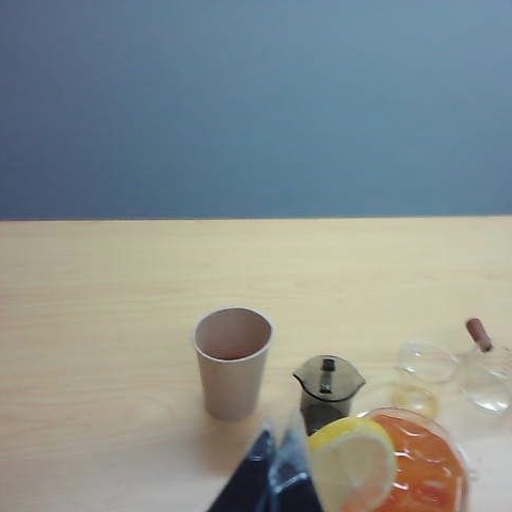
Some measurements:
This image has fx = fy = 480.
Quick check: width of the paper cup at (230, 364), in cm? 6.4 cm
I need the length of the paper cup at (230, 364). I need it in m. 0.108 m
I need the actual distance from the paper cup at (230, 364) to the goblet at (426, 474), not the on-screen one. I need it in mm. 224 mm
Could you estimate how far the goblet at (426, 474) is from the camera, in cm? 24.3 cm
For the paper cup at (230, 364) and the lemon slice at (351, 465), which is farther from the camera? the paper cup
